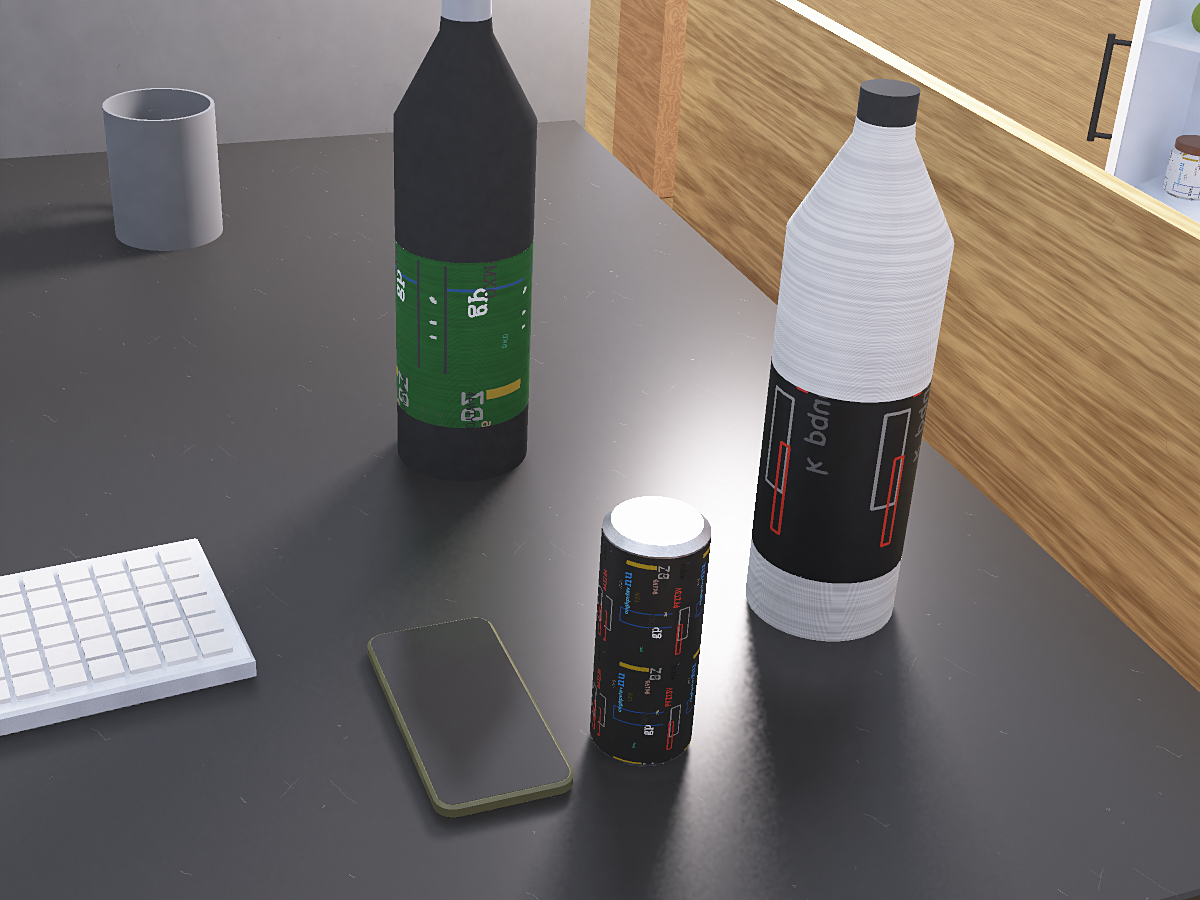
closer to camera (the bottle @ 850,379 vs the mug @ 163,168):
The bottle
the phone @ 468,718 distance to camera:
0.835 m
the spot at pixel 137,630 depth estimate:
0.873 m
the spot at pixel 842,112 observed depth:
1.459 m
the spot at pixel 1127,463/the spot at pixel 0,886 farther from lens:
The spot at pixel 1127,463
